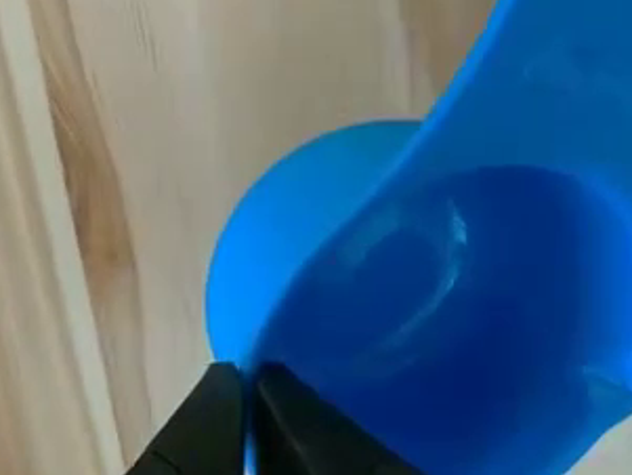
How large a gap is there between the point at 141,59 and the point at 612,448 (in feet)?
0.559

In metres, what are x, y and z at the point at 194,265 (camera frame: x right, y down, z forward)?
(-0.035, 0.008, 0.188)

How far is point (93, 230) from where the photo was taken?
18.4 centimetres

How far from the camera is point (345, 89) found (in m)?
0.183

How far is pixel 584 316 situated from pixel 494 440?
0.092 ft

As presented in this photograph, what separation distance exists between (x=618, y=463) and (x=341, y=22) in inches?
5.75

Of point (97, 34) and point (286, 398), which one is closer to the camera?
point (286, 398)

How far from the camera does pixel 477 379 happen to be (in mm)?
137

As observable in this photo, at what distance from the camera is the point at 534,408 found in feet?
0.443

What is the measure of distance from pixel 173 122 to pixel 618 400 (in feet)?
0.395

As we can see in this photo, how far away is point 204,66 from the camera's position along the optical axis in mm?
179

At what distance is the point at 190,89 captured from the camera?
180mm

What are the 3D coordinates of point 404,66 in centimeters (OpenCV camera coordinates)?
(2.1, -4.3, 18.3)

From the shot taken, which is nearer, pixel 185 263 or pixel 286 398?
pixel 286 398

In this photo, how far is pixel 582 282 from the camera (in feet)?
0.435

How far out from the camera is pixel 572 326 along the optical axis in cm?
13.5

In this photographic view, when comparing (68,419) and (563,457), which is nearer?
(563,457)

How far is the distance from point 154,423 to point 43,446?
0.037m

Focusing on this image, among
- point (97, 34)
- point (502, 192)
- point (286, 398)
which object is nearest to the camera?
point (286, 398)

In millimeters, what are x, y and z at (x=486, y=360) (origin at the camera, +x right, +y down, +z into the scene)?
(32, 24, 137)

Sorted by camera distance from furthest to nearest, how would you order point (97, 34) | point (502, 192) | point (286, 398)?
1. point (97, 34)
2. point (502, 192)
3. point (286, 398)

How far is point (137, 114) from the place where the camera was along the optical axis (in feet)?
0.590
